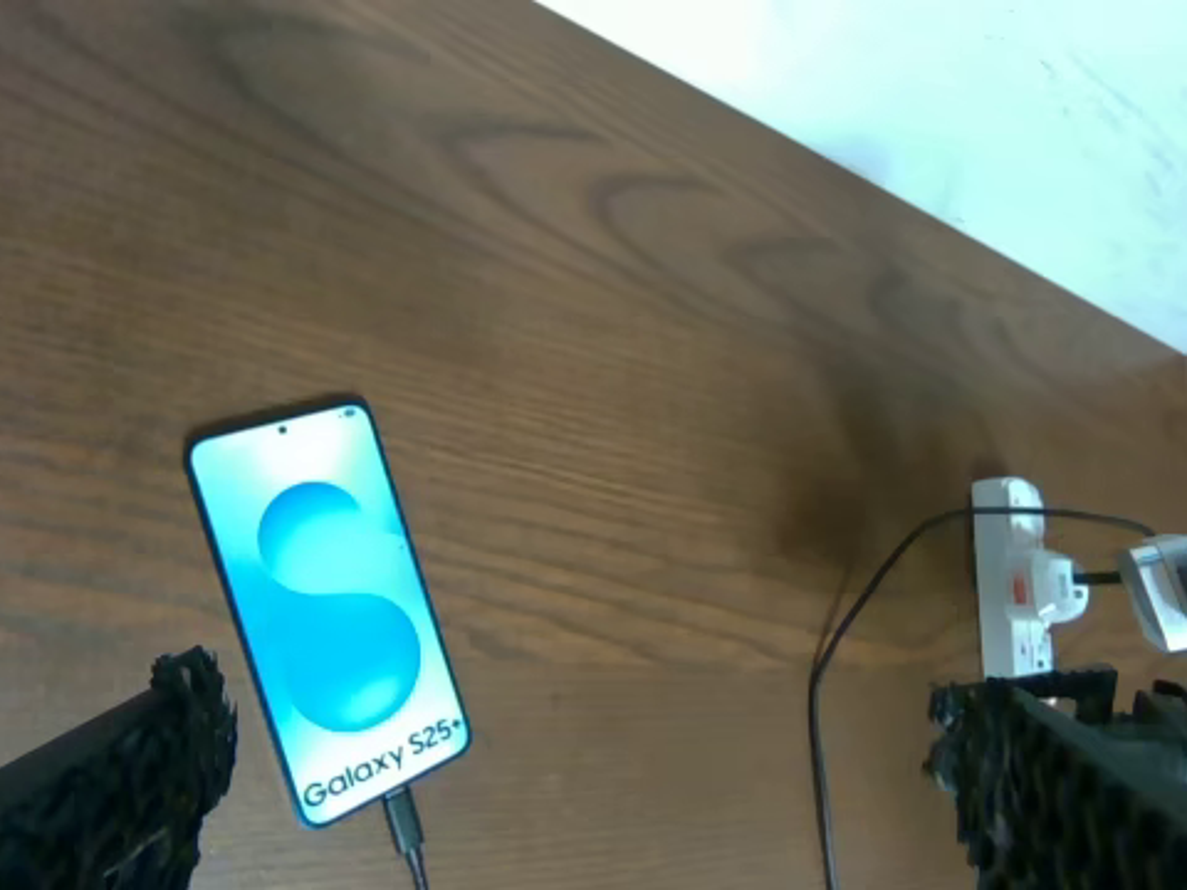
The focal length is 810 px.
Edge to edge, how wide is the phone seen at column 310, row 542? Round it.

7 centimeters

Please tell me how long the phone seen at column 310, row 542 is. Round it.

16 centimeters

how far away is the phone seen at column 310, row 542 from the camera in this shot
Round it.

32 centimeters

